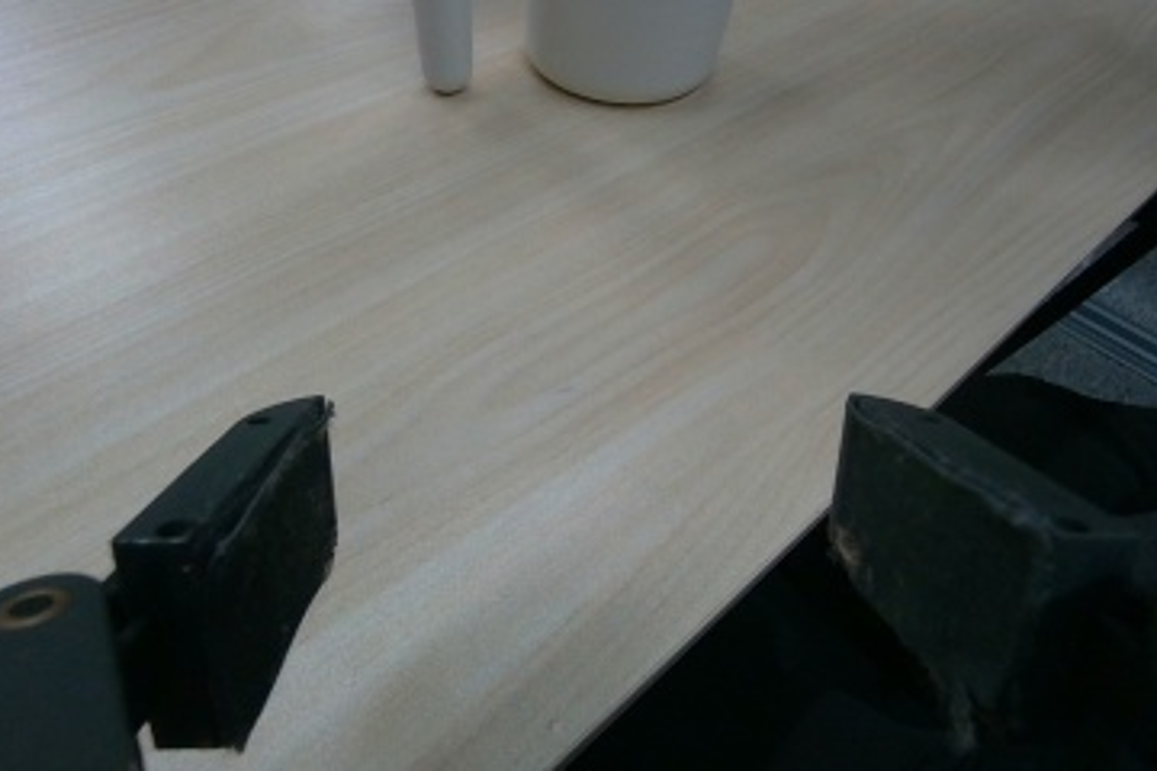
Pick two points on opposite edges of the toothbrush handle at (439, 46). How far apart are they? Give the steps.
Actual span: about 1.7 cm
Edges: (419, 46), (470, 46)
Span in the image = 470 - 419 = 51 px
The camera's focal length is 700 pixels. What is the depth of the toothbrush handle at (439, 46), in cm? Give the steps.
Distance = focal length * actual span / span in the image = 700 * 1.7 / 51 = 23.3 cm
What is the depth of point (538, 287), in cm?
18.6
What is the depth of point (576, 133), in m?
0.230
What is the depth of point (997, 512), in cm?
6.9
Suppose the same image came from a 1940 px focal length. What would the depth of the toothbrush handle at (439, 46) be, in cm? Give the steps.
Distance = focal length * actual span / span in the image = 1940 * 1.7 / 51 = 64.7 cm
